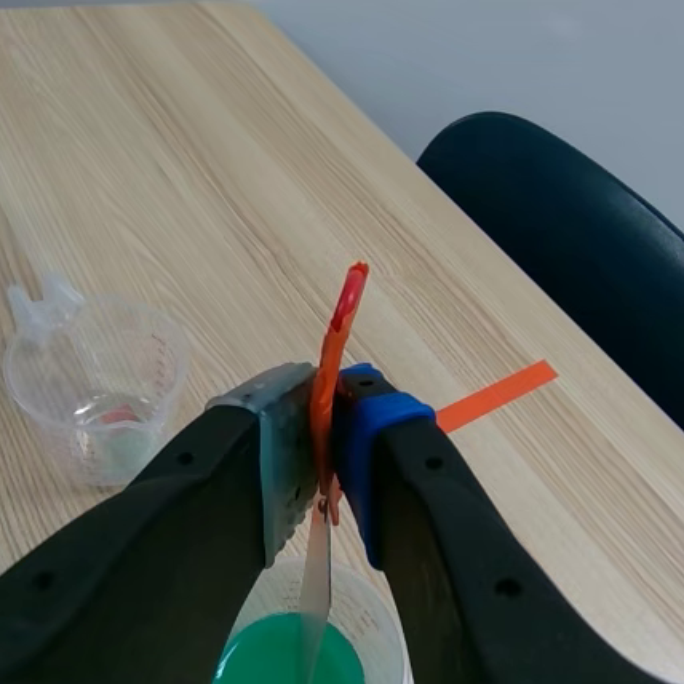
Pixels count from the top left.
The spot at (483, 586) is 0.318 m above the work surface.
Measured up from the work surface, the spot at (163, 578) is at 0.298 m.
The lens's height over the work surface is 0.377 m.
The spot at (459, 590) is 0.317 m above the work surface.
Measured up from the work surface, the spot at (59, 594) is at 0.310 m.
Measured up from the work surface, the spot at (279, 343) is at 0.000 m.
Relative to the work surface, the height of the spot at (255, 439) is 0.290 m.
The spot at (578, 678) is 0.325 m above the work surface.
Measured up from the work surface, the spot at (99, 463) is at 0.034 m.
